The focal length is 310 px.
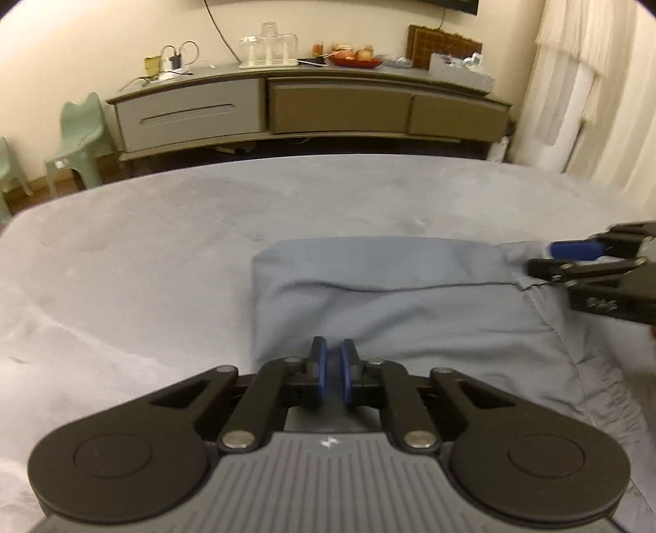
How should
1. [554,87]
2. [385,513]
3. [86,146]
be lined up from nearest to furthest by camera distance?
[385,513]
[86,146]
[554,87]

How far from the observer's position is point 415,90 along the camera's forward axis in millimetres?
1089

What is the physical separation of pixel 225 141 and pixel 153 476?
1275 mm

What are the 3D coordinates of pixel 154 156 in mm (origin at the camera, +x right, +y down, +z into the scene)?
(-817, -564, 1156)

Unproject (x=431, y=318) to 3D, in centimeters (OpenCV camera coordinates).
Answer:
(5.9, 2.4, 17.6)

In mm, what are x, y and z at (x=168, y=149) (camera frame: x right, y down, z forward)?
(-676, -532, 1054)

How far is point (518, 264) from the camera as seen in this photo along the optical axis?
0.711 ft

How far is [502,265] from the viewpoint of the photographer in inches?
8.35

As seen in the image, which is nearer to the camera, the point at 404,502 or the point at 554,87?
the point at 404,502

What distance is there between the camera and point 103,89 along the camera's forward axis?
0.958m

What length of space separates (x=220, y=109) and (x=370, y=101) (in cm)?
59.6

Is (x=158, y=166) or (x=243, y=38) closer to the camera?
(x=243, y=38)

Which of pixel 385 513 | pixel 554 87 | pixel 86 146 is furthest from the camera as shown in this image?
pixel 554 87

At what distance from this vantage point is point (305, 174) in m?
0.317

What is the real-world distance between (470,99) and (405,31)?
0.489 meters

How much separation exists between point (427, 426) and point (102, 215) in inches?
13.90

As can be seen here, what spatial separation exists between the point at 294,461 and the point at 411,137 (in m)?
1.409

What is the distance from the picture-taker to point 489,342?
162 mm

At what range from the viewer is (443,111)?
45.37 inches

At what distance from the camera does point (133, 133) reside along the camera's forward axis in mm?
961

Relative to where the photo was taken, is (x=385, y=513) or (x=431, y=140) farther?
(x=431, y=140)

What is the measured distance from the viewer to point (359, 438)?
0.061 metres

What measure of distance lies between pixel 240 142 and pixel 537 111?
1613 mm
